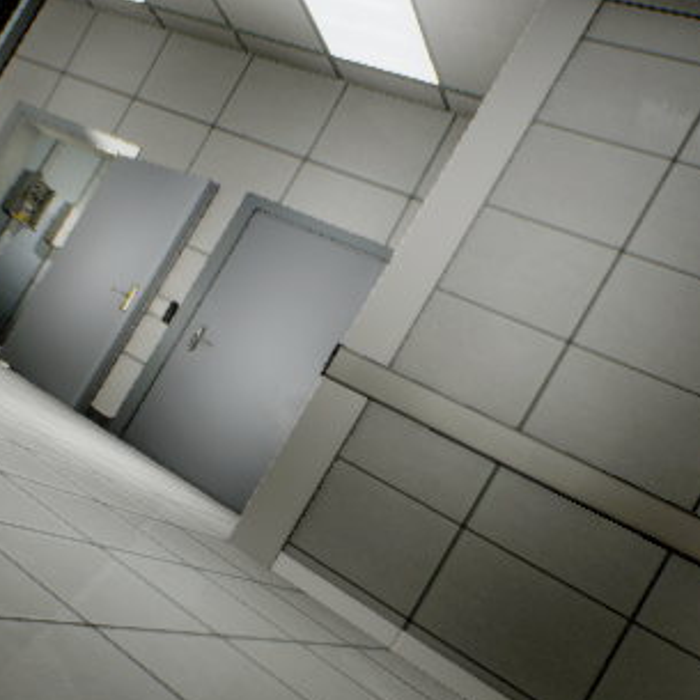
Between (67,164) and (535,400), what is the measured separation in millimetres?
7219

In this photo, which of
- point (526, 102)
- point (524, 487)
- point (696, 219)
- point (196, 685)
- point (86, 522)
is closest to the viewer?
point (196, 685)

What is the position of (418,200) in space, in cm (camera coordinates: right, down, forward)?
(50, -101, 558)

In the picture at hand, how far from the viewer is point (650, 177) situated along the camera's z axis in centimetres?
360

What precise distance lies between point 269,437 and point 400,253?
1923 mm

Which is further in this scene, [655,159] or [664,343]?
[655,159]

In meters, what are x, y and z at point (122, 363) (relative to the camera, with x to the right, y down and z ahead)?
(-1.81, 0.16, 6.02)

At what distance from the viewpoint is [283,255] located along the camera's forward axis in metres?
5.82

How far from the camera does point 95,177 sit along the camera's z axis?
921 centimetres

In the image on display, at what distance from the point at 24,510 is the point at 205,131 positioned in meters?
5.12

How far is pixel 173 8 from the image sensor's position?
6.83 m

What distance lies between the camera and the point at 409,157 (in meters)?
5.77

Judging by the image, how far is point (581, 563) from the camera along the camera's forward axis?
2989 mm

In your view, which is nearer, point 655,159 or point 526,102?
point 655,159

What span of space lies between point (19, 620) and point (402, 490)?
2.32 meters

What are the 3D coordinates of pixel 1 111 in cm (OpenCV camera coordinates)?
(-336, -219, 778)

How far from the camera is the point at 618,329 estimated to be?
336 cm

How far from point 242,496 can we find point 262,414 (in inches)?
24.4

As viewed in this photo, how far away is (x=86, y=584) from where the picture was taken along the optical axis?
1.67 meters

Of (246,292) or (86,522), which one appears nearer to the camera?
(86,522)

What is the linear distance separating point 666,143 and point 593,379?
1192mm

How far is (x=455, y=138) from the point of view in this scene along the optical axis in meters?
5.68

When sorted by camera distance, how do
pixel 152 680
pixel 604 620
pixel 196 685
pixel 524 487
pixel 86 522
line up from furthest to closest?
pixel 524 487 > pixel 604 620 > pixel 86 522 > pixel 196 685 > pixel 152 680
